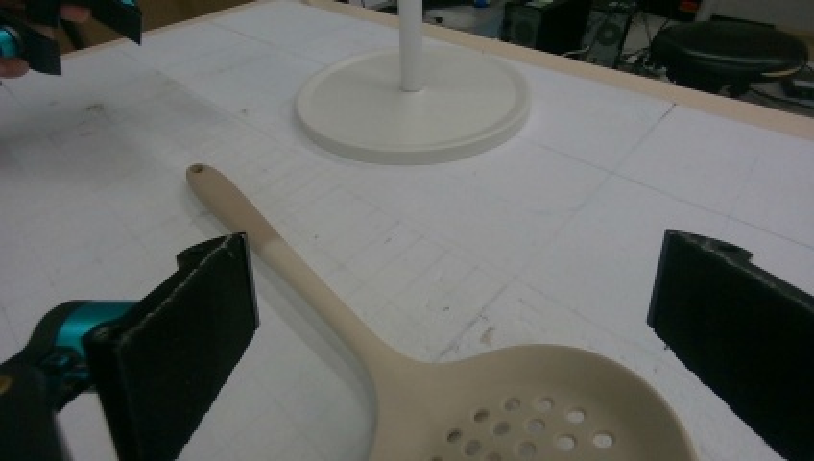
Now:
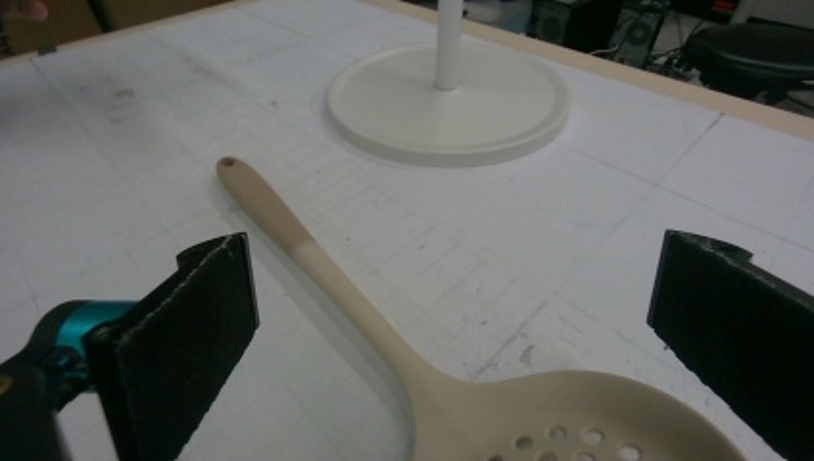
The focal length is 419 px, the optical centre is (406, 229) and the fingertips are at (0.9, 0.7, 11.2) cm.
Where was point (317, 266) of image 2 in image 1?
[286, 263]
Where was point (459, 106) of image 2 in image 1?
[424, 106]
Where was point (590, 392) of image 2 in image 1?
[545, 364]
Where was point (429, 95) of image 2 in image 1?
[395, 97]
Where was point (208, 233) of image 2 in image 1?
[179, 238]
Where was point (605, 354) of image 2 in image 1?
[562, 331]
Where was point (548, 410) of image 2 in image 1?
[505, 382]
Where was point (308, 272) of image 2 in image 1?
[277, 269]
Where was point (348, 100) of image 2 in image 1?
[316, 106]
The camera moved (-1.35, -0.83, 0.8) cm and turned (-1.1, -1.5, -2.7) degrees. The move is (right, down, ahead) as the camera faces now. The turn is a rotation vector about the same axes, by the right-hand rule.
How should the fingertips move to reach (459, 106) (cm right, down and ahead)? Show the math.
Match in image 1: (424, 106)
Lens distortion: small
Without the rotation = (424, 106) rotated by (1.1, 1.5, 2.7) degrees = (441, 98)
Disparity in x = 441 - 459 = -18 px
Pixels from centre = 441 - 406 = 35 px
Depth = (focal length * move right - pixels from centre * move ahead) / disparity = (419 * (-1.35) - 35 * 0.8) / (-18) = (-565.65 - 28) / (-18) = -593.65 / (-18) = 33.0 cm
Right of the camera = (x - centre x) * depth / focal length = (459 - 406) * 33.0 / 419 = 4.2 cm
Down from the camera = (y - centre y) * depth / focal length = (106 - 229) * 33.0 / 419 = -9.7 cm
Offset = (right, down, depth) - fingertips = (4.2, -9.7, 33.0) - (0.9, 0.7, 11.2) = (3.3, -10.4, 21.8) cm
Between the fingers? no
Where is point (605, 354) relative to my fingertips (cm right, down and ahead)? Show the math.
Match in image 1: (562, 331)
Lens distortion: small
Without the rotation = (562, 331) rotated by (1.1, 1.5, 2.7) degrees = (569, 331)
Disparity in x = 569 - 605 = -36 px
Pixels from centre = 569 - 406 = 163 px
Depth = (focal length * move right - pixels from centre * move ahead) / disparity = (419 * (-1.35) - 163 * 0.8) / (-36) = (-565.65 - 130.4) / (-36) = -696.05 / (-36) = 19.3 cm
Right of the camera = (x - centre x) * depth / focal length = (605 - 406) * 19.3 / 419 = 9.2 cm
Down from the camera = (y - centre y) * depth / focal length = (354 - 229) * 19.3 / 419 = 5.8 cm
Offset = (right, down, depth) - fingertips = (9.2, 5.8, 19.3) - (0.9, 0.7, 11.2) = (8.3, 5.1, 8.1) cm
Between the fingers? no
